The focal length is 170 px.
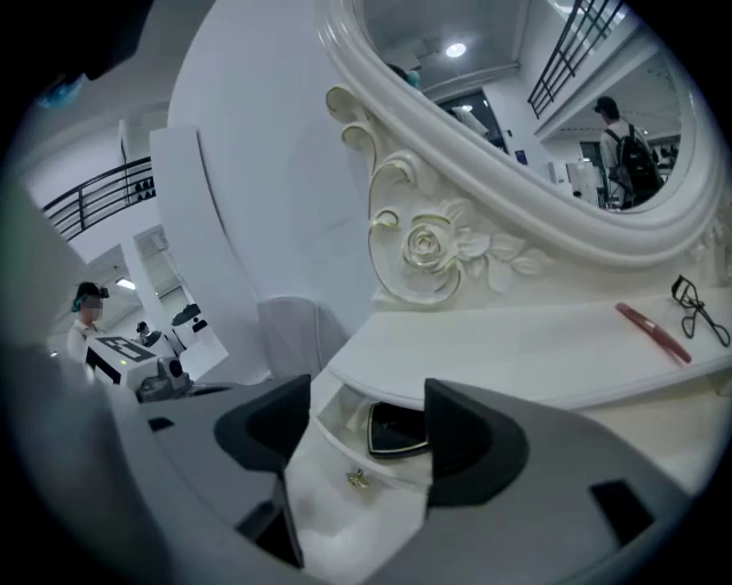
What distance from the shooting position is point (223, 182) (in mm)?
471

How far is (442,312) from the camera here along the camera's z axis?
0.22m

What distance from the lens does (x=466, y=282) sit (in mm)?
189

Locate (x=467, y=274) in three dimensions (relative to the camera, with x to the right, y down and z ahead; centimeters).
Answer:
(11.4, -2.2, 18.4)

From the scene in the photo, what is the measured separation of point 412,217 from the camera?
18.7 centimetres

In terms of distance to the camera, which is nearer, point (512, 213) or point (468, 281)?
point (512, 213)

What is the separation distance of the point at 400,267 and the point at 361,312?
172 mm

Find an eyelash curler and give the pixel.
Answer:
(699, 311)

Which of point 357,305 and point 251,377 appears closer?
point 357,305

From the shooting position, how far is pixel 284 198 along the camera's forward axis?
0.34 m

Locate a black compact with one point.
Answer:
(396, 430)

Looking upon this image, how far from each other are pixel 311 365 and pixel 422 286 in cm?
44.3

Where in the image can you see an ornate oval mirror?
(538, 125)

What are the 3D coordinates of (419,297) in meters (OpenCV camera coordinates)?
(0.069, 0.006, 0.232)

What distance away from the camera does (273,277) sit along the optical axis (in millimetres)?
531

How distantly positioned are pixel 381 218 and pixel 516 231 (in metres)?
0.15

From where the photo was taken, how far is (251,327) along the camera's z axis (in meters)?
0.69

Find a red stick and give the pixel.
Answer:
(652, 333)

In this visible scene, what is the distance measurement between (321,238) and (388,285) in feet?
0.61

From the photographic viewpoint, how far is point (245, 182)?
397 millimetres

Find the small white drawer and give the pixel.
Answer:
[333, 515]

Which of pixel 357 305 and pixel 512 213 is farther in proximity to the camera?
pixel 357 305
